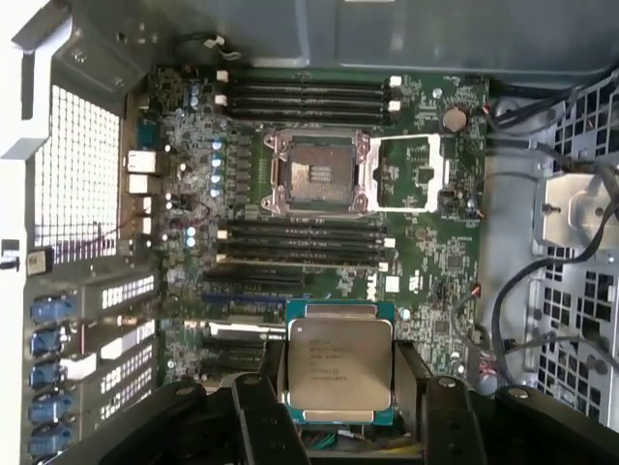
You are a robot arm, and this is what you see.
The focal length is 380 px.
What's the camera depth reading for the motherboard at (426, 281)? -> I'd say 34.3 centimeters.
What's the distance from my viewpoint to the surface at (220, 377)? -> Its depth is about 35.0 centimeters.
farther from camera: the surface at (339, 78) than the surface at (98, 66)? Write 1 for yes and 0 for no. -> 1
